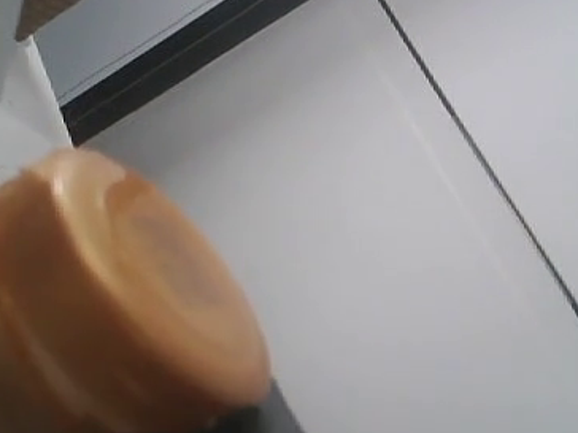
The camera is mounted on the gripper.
Which object, the spot at (518, 421) or the spot at (218, 105), has more distance to the camera?
I think the spot at (218, 105).
Estimate the distance that separates the spot at (218, 105) and the spot at (299, 308). Round it.
They're about 38 centimetres apart.
How far away does the spot at (299, 308) sit from the point where this was shot? Round it.
Roughly 114 centimetres from the viewpoint.
How far off is the spot at (211, 70) from whoever took this picture? Round it.
132 centimetres or so.
